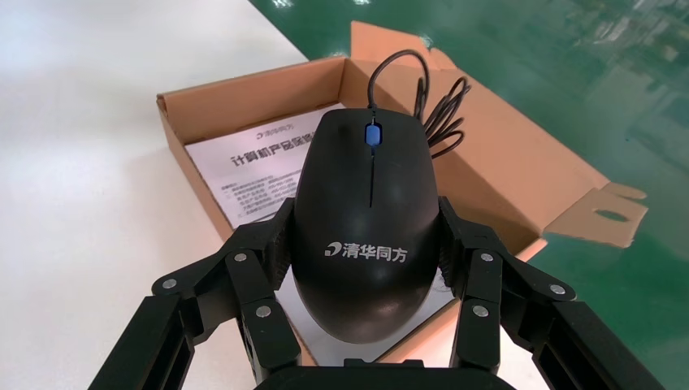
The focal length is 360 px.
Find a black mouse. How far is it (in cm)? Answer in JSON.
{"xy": [362, 241], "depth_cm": 12.1}
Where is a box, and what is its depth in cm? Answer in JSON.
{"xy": [520, 186], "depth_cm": 27.4}
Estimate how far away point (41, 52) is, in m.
0.330
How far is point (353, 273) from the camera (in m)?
0.121
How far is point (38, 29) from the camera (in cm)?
35.0
